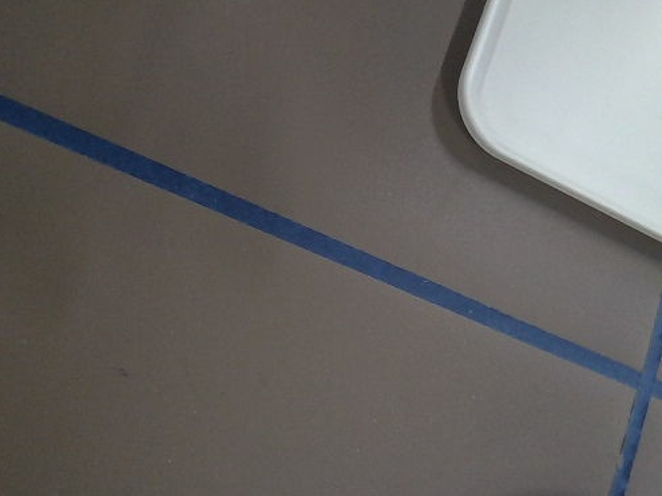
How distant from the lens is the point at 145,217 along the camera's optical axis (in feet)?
0.885

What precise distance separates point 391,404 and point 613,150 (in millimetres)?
184

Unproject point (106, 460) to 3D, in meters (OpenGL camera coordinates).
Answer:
(-0.092, -0.087, -0.256)

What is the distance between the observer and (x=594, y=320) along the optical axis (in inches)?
12.78

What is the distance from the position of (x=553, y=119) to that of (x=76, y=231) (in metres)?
0.239

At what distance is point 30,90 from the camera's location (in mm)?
264

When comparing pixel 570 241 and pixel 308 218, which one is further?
pixel 570 241

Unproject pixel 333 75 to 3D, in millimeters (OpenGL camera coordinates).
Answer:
(1, 82, -299)

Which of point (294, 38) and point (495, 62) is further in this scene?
point (495, 62)

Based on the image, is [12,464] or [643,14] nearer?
[12,464]

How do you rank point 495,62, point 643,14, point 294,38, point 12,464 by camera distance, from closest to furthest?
point 12,464, point 294,38, point 495,62, point 643,14

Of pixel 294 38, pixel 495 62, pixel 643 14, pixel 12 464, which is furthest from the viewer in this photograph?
pixel 643 14

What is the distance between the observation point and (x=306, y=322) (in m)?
0.283

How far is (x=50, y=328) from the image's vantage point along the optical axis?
25.6 cm

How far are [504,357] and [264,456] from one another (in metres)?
0.128

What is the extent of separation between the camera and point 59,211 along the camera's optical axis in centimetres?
26.2

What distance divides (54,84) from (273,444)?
0.180 m

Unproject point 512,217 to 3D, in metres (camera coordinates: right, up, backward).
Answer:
(0.094, 0.016, -0.317)

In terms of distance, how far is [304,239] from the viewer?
28.7cm

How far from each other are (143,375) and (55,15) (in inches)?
6.15

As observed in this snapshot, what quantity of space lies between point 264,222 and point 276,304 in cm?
3.7

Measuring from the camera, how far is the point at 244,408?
0.894 ft

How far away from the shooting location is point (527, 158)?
1.042 feet
